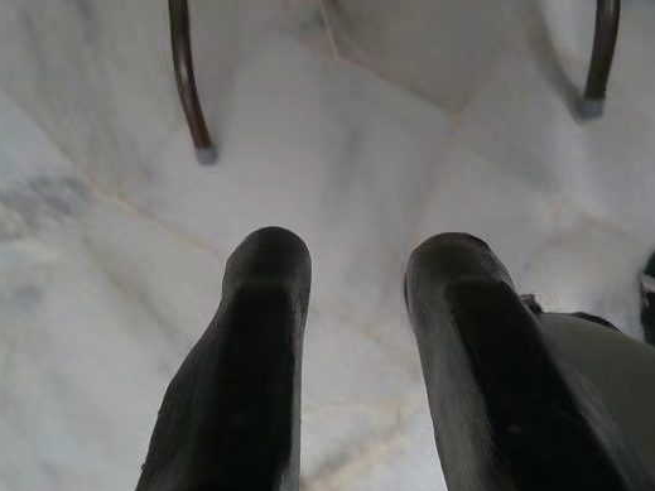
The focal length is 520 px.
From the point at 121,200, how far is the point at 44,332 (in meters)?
0.203

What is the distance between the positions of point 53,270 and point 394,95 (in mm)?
479

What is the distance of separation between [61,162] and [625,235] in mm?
680

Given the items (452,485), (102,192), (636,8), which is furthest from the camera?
(102,192)

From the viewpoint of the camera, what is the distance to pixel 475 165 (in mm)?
584

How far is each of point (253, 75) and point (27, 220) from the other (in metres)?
0.347

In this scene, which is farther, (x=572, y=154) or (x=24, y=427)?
(x=24, y=427)

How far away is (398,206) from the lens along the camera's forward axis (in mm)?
596

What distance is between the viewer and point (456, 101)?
58.2 cm

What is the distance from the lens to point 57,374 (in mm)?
663

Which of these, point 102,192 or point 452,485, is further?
point 102,192

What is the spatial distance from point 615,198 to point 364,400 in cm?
36.6

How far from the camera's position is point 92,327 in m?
0.652

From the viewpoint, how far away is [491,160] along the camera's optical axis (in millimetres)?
581

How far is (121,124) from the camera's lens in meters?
0.631

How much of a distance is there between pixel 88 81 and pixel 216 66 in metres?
0.168

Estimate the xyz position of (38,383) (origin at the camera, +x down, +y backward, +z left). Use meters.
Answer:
(0.179, -0.667, 0.377)

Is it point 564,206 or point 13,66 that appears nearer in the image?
point 564,206

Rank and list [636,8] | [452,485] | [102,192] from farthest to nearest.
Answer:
[102,192], [636,8], [452,485]

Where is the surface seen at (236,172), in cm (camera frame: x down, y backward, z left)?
(-8.8, -61.7, 11.0)

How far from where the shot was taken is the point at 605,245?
57.4cm

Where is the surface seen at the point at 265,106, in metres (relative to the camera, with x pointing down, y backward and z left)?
(-0.166, -0.608, 0.074)

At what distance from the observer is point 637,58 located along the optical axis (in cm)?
55.8
